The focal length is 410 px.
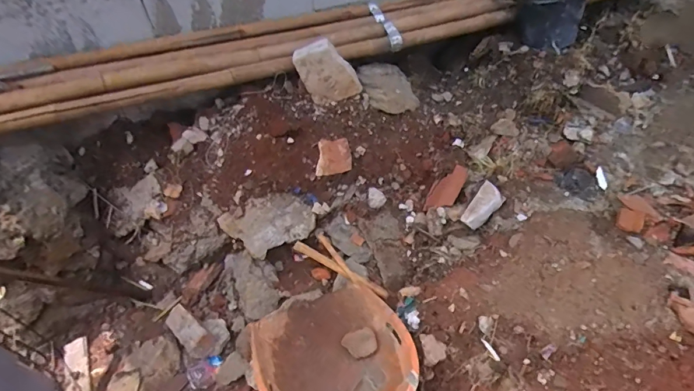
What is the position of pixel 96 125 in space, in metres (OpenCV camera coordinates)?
(-0.934, -0.260, 1.538)

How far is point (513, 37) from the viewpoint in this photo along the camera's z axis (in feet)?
5.505

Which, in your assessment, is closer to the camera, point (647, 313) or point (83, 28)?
point (647, 313)

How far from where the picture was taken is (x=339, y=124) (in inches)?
56.32

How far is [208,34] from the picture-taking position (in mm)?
1469

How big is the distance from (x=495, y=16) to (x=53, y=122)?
1.664 meters

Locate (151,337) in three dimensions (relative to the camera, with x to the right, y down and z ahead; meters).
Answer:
(-0.668, 0.485, 1.408)

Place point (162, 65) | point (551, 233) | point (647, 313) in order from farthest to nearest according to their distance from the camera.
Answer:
1. point (162, 65)
2. point (551, 233)
3. point (647, 313)

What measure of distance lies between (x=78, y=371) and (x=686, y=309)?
5.828 ft

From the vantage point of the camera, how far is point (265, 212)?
4.446ft

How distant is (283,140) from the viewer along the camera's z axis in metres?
1.349

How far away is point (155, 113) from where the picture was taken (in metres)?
1.547

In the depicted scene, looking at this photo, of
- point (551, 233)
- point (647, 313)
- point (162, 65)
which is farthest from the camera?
point (162, 65)

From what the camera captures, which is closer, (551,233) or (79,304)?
(551,233)

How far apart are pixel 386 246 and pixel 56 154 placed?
1.231 m

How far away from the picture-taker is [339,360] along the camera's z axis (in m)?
1.211

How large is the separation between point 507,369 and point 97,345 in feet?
4.214

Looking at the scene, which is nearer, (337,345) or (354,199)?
(337,345)

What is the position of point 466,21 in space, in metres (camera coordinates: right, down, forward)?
(0.484, -0.706, 1.673)

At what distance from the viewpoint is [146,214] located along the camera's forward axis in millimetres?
1458

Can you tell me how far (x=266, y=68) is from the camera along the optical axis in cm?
147.1

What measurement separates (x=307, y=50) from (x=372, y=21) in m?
0.350

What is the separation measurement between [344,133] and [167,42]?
26.82 inches
